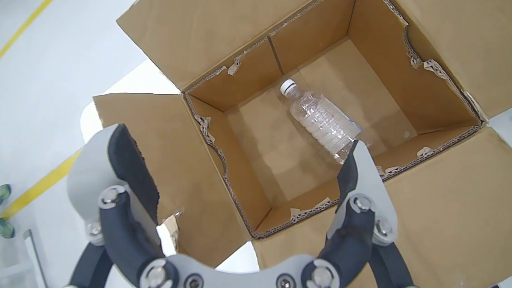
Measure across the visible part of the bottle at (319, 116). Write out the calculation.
Actual size ~ 6.4 cm
Endpoints: (307, 129), (333, 103)
Apparent size = sqrt((333 - 307)**2 + (129 - 103)**2) = 37 px
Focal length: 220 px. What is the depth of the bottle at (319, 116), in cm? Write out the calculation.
Depth = focal length * actual size / apparent size = 220 * 6.4 / 37 = 38.1 cm
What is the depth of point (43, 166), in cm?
149.7
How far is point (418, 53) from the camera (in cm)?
26.0
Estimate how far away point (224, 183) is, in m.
0.30
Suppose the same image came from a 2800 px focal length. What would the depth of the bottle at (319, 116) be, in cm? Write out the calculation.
Depth = focal length * actual size / apparent size = 2800 * 6.4 / 37 = 484.3 cm
